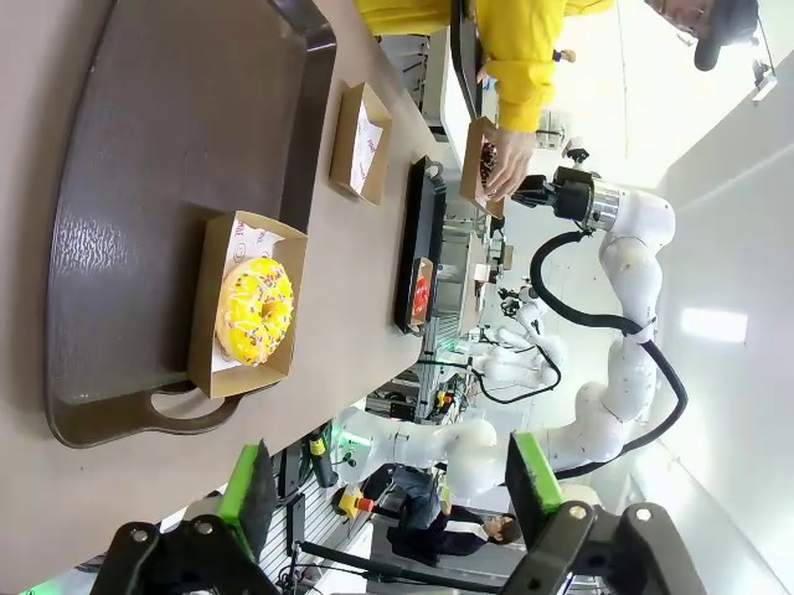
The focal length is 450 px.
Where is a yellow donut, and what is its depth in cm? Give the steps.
Location: (256, 311)
Endpoints: (246, 365), (263, 257)
Size in the image = √((263 - 246)² + (365 - 257)²) = 109 px
Real size ≈ 9.3 cm
Distance = focal length · real size / size in the image = 450 · 9.3 / 109 = 38.4 cm
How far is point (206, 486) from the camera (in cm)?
36.6
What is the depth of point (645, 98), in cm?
358.8
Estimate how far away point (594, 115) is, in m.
4.139
